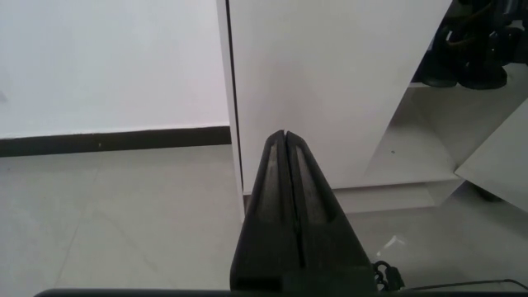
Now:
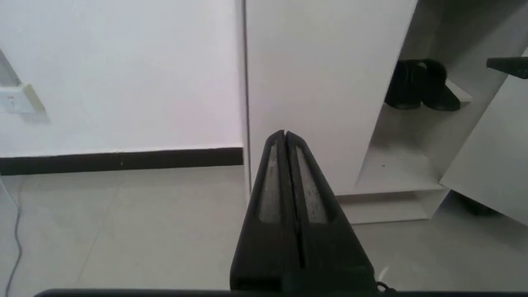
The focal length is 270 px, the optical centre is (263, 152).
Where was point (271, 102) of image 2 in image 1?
[263, 91]
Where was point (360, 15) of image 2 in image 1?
out of view
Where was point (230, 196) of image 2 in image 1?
[221, 182]
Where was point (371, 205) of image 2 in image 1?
[376, 192]
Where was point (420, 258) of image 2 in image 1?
[425, 250]
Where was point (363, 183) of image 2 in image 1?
[370, 174]
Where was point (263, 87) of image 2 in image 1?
[253, 72]
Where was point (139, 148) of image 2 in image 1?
[116, 128]
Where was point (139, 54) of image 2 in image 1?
[102, 17]
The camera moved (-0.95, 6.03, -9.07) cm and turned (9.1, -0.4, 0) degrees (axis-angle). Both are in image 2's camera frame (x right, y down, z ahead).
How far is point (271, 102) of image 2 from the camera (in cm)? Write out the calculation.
Same point in image 1: (263, 91)
Lens distortion: small
Without the rotation = (263, 91) rotated by (-9.1, 0.4, 0) degrees = (265, 135)
Disparity in y = 135 − 102 = 33 px
Pixels from centre = 135 − 152 = -17 px
Depth = (focal length × move down − pixels from centre × move ahead) / disparity = (270 × 6.03 − (-17) × (-9.07)) / 33 = (1628.1 − 154.19) / 33 = 1473.91 / 33 = 44.7 cm
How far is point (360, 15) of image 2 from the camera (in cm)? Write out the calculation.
Same point in image 1: out of view, so can't triangulate
Depth by eye ≈ 37.8 cm
